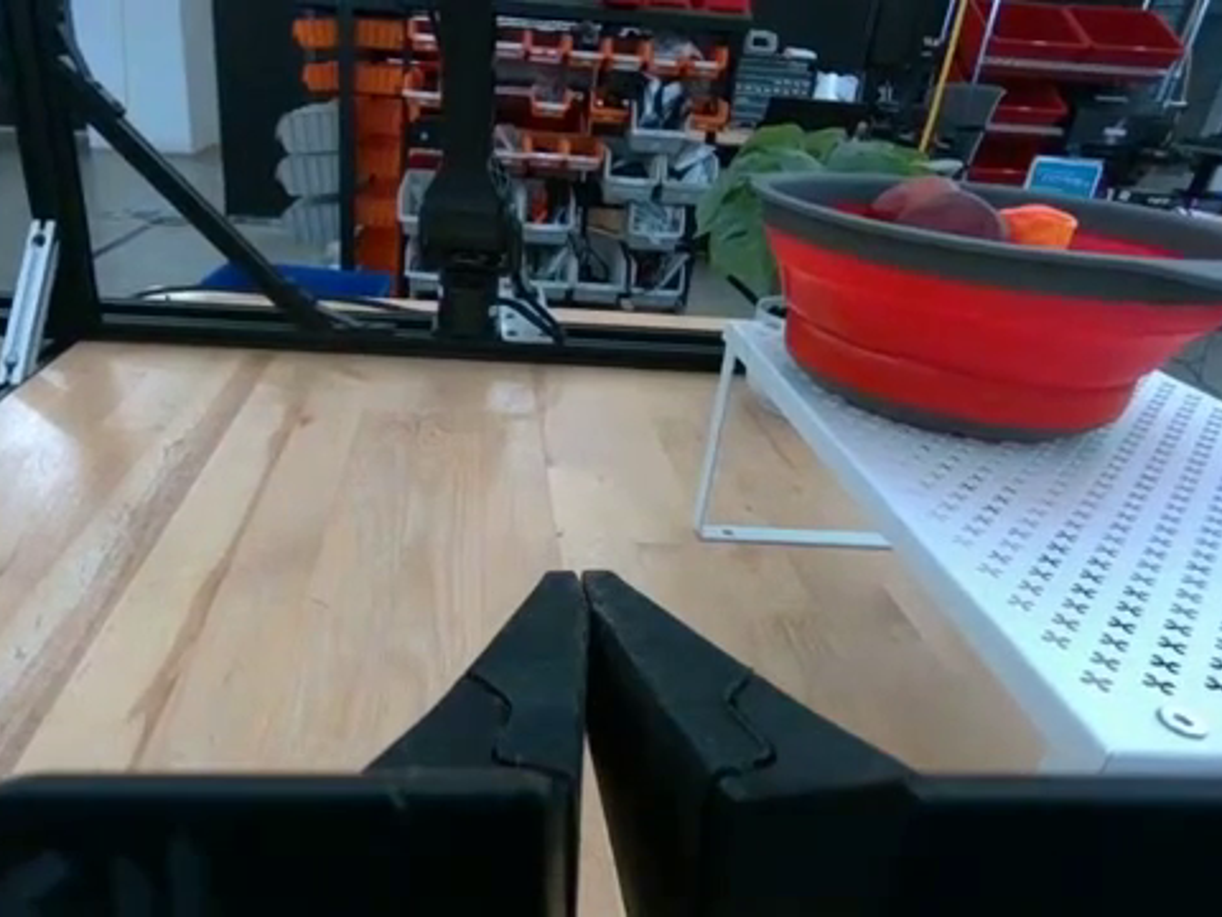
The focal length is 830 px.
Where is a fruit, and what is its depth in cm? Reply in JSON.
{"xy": [958, 215], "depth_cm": 34.4}
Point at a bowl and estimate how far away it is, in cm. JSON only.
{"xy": [986, 340], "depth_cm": 29.3}
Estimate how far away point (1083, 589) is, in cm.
23.6
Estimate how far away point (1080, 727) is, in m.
0.188
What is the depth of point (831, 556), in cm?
50.7
